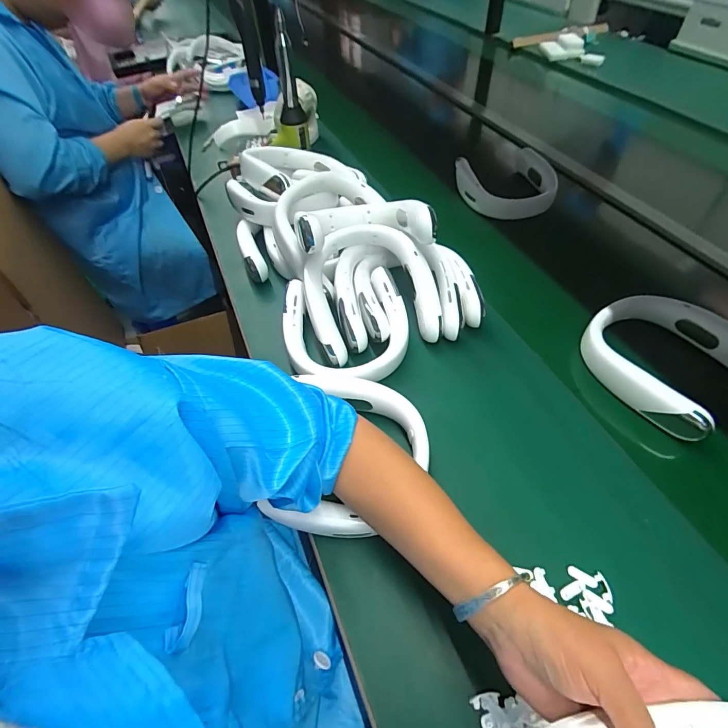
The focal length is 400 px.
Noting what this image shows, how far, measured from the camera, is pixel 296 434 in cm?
32.6

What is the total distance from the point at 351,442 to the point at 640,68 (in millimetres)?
1840

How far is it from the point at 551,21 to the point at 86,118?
75.89 inches

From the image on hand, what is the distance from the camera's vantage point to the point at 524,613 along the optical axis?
0.893 feet

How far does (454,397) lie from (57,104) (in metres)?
1.067

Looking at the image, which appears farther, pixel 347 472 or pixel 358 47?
pixel 358 47

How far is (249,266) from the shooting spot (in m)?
0.707

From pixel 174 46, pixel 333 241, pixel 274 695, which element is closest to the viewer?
pixel 274 695

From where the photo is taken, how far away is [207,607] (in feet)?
0.788

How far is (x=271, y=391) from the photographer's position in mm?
335

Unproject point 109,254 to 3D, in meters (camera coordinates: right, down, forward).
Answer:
(-0.683, -0.294, 1.072)

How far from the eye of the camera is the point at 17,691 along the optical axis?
147 millimetres

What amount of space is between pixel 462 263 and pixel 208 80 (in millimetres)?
1130

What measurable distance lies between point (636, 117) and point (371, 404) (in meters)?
1.484

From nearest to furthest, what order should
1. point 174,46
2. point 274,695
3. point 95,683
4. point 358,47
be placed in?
point 95,683 < point 274,695 < point 174,46 < point 358,47

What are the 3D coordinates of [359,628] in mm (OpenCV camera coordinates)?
(-5, 267, 402)

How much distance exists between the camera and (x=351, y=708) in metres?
0.414

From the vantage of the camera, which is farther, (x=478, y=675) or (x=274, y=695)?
(x=478, y=675)

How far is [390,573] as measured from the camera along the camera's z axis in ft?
1.403

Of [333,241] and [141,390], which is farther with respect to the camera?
[333,241]

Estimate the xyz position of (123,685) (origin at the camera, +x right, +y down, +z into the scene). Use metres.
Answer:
(-0.105, 0.140, 0.173)

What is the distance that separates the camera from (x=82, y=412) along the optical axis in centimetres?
20.0

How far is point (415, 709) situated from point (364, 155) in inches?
64.19
